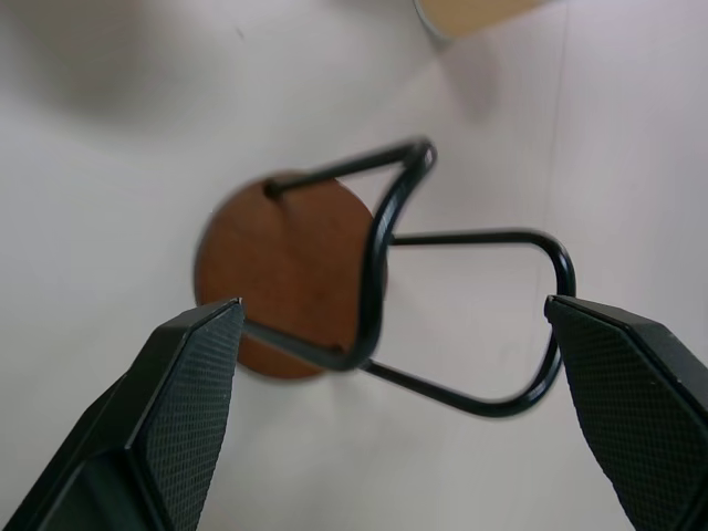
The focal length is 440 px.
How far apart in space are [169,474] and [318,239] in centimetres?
16.0

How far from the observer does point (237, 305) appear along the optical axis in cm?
9.7

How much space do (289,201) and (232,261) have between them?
4.0cm

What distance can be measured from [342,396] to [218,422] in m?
0.143

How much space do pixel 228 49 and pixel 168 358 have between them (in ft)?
0.575

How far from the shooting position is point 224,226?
0.198 m

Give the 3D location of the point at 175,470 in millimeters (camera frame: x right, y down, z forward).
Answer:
(-26, 31, 66)

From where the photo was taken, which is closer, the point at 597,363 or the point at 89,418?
the point at 89,418

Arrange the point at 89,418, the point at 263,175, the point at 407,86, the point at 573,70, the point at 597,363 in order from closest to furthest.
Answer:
the point at 89,418 < the point at 597,363 < the point at 263,175 < the point at 407,86 < the point at 573,70

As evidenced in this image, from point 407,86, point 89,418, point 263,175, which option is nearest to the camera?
point 89,418

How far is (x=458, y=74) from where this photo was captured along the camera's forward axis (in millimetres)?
286

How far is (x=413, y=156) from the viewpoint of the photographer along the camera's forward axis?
0.428 ft

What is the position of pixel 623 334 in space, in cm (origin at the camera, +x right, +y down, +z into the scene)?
(4.7, 1.2, 7.4)

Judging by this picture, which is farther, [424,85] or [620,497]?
[424,85]

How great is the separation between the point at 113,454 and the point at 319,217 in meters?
0.169

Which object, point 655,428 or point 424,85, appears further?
point 424,85

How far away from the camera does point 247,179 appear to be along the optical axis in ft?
0.673

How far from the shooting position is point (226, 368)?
0.091 metres

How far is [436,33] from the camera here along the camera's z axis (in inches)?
10.60

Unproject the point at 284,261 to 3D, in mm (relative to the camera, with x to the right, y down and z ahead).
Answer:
(-30, -2, 209)

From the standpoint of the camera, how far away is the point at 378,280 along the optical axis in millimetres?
123

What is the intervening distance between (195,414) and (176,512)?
0.048 ft

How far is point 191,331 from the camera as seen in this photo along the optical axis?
0.076 metres
